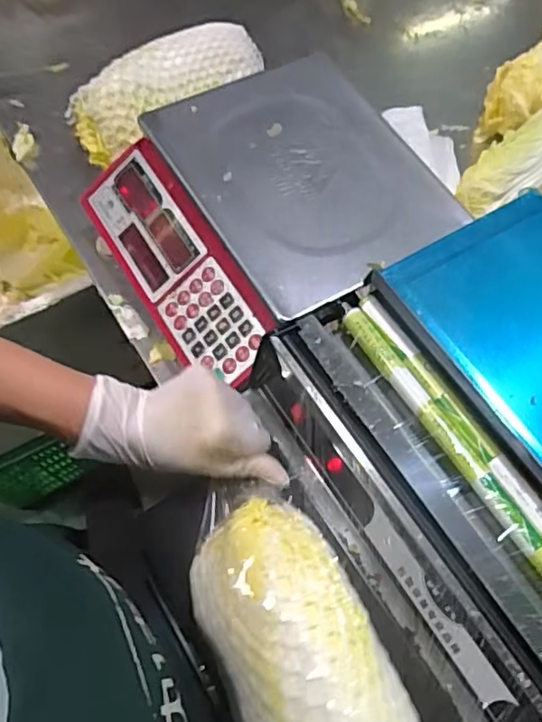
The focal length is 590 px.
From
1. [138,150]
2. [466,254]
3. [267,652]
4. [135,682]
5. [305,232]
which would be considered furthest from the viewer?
[138,150]

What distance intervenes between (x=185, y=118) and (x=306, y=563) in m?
0.482

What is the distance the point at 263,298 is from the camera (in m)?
0.538

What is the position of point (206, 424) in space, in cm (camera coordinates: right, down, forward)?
(-4.0, 4.5, 40.8)

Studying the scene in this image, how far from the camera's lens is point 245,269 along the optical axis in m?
0.547

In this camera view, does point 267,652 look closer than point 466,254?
Yes

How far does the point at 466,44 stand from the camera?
926 mm

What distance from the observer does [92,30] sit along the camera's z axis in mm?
973

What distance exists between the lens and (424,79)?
934 mm

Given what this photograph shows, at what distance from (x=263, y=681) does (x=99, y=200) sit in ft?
1.729

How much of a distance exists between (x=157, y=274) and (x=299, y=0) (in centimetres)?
54.9

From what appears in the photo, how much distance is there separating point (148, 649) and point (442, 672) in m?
0.197

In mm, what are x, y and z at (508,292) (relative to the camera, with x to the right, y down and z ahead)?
(192, -54, 453)

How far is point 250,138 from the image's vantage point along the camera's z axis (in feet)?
2.073

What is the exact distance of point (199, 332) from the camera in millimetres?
586

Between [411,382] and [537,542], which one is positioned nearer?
[537,542]

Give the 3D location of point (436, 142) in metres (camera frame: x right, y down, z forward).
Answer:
(0.216, -0.274, 0.749)

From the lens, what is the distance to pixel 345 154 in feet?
2.009

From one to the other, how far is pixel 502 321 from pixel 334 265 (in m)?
0.167

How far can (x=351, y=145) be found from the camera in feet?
2.025

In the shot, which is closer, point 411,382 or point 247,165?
point 411,382

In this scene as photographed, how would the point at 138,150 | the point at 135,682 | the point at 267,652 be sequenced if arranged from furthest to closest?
the point at 138,150 > the point at 267,652 > the point at 135,682

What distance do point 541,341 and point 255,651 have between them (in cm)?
30.4
